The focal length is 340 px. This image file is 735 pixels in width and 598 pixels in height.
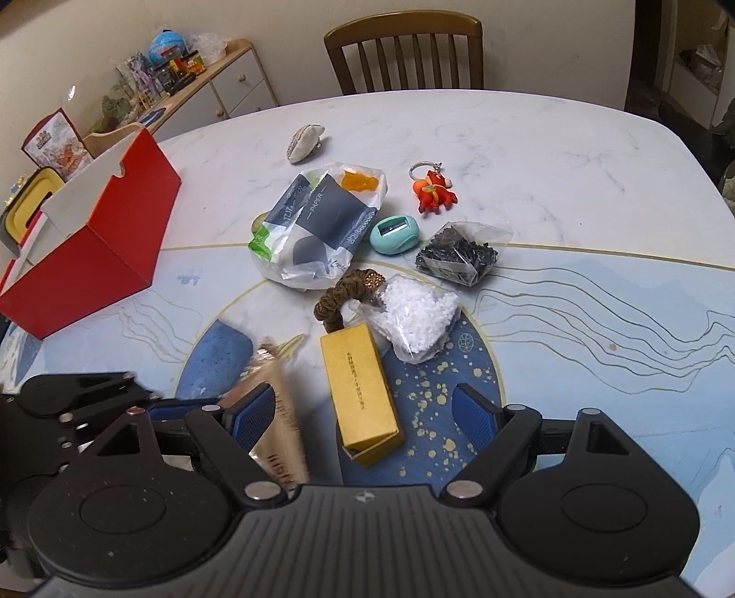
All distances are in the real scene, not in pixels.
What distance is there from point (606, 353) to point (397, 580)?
0.738ft

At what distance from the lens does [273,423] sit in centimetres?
17.8

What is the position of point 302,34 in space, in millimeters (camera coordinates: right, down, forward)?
(-205, -914, 869)

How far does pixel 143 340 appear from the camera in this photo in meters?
0.295

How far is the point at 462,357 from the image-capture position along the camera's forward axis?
218 millimetres

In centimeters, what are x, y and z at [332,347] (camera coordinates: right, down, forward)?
(-1.9, 2.4, 20.4)

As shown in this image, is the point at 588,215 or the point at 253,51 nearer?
the point at 588,215

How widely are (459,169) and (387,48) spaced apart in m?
0.824

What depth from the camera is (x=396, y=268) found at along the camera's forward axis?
26.8cm

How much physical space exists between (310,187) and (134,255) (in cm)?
22.4

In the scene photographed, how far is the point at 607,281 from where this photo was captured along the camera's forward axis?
21.8 centimetres

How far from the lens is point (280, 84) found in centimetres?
105.5

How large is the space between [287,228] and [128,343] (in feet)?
0.723

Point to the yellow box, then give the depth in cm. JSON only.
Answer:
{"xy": [359, 391], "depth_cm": 18.7}

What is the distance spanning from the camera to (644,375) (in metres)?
0.175

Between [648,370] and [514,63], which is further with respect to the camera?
[514,63]

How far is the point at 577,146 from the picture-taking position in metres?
0.304

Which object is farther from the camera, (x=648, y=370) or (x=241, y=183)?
(x=241, y=183)
